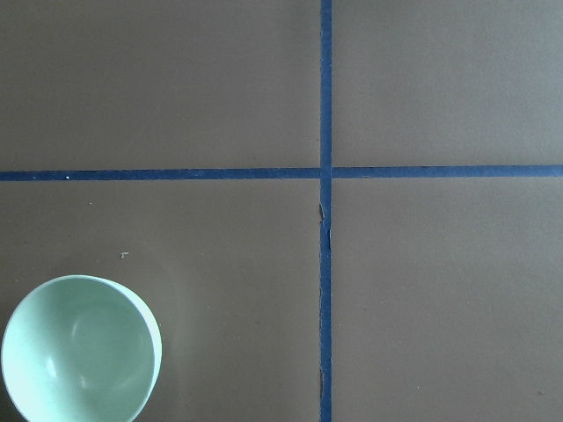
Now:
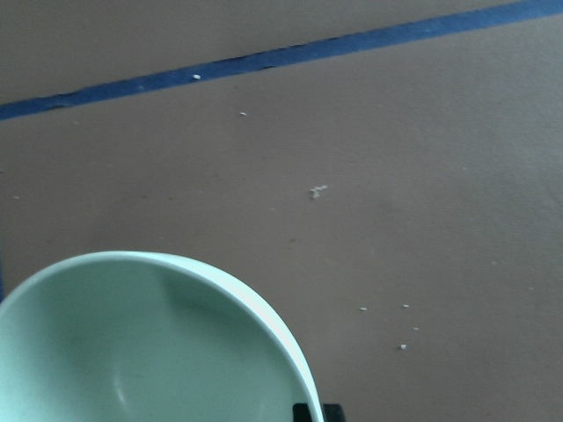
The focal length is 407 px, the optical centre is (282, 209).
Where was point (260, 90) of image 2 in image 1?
[102, 191]
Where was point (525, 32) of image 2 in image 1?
[244, 186]
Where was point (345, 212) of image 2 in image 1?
[137, 269]
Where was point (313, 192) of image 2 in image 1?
[122, 255]
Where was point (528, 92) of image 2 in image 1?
[240, 219]
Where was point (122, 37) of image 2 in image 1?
[27, 145]
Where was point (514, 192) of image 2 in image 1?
[225, 271]
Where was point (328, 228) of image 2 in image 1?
[127, 277]
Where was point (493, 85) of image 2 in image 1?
[224, 212]
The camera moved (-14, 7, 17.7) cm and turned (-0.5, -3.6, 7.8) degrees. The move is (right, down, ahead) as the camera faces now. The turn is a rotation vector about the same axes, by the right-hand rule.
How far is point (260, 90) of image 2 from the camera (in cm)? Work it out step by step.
Match in image 1: (102, 191)
Lens distortion: small
Without the rotation = (102, 191) rotated by (0.5, 3.6, -7.8) degrees = (131, 210)
Disparity in x = 131 - 260 = -129 px
Pixels from centre = 131 - 282 = -151 px
Depth = (focal length * move right - pixels from centre * move ahead) / disparity = (407 * (-14) - (-151) * 17.7) / (-129) = (-5698 - (-2672.7)) / (-129) = -3025.3 / (-129) = 23.5 cm
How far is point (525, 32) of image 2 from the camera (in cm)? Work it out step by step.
Match in image 1: (244, 186)
Lens distortion: small
Without the rotation = (244, 186) rotated by (0.5, 3.6, -7.8) degrees = (267, 186)
Disparity in x = 267 - 525 = -258 px
Pixels from centre = 267 - 282 = -15 px
Depth = (focal length * move right - pixels from centre * move ahead) / disparity = (407 * (-14) - (-15) * 17.7) / (-258) = (-5698 - (-265.5)) / (-258) = -5432.5 / (-258) = 21.1 cm
